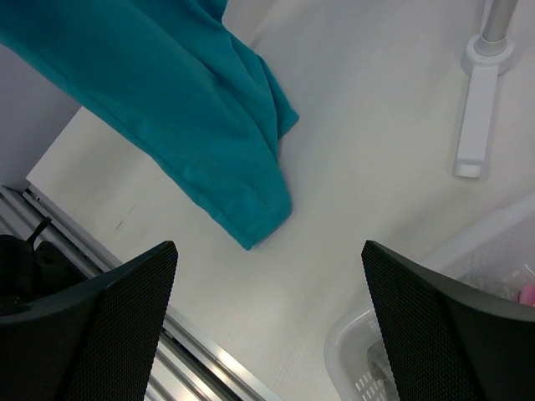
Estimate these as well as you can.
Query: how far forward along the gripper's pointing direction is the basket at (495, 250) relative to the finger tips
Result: 0.077m
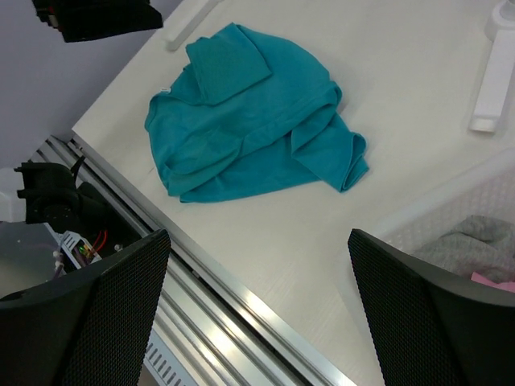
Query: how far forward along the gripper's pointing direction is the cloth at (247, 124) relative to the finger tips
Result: 0.346m
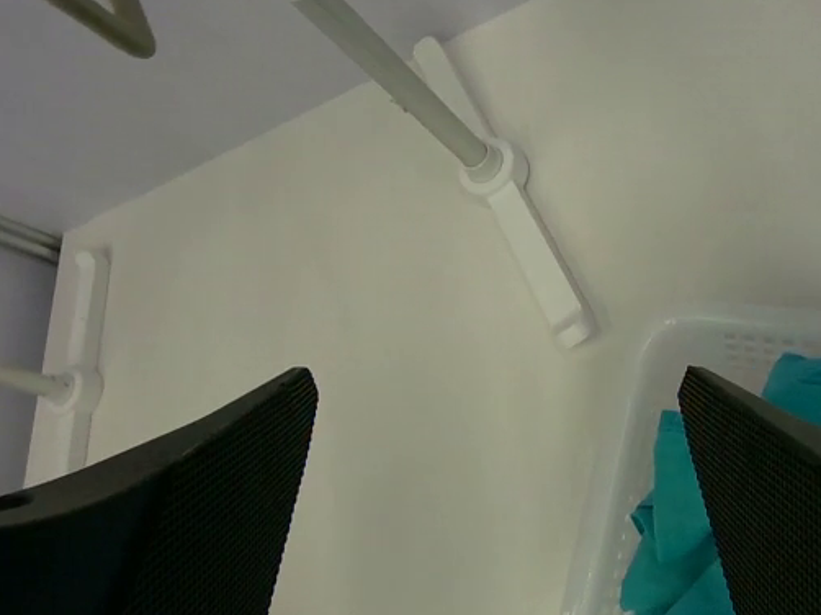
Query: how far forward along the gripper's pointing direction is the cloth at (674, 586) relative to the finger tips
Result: 0.015m
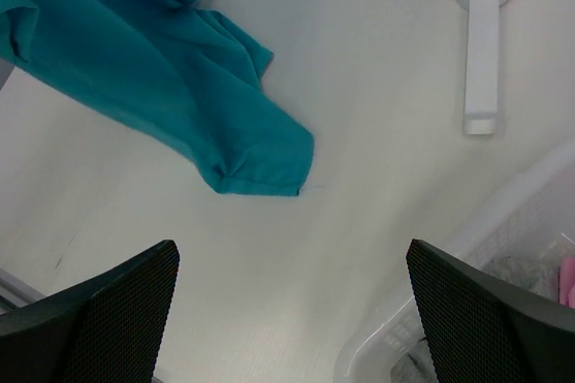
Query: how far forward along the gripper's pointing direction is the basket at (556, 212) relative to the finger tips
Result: 0.109m
